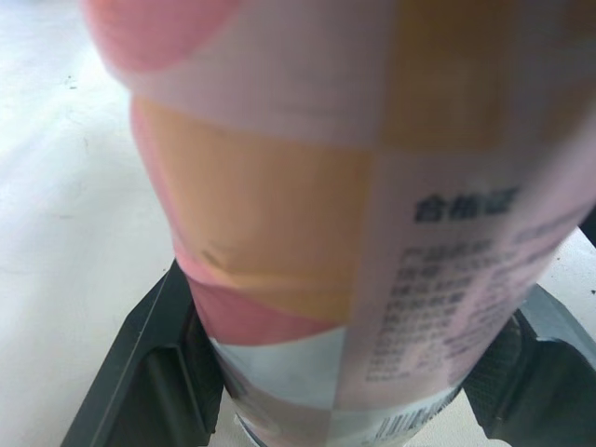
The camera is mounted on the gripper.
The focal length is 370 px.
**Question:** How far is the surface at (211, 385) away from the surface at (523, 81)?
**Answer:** 7 centimetres.

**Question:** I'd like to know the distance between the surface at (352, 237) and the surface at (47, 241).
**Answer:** 13 centimetres.

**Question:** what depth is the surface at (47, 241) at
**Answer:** 13 centimetres.

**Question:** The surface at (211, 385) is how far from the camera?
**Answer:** 7 centimetres.

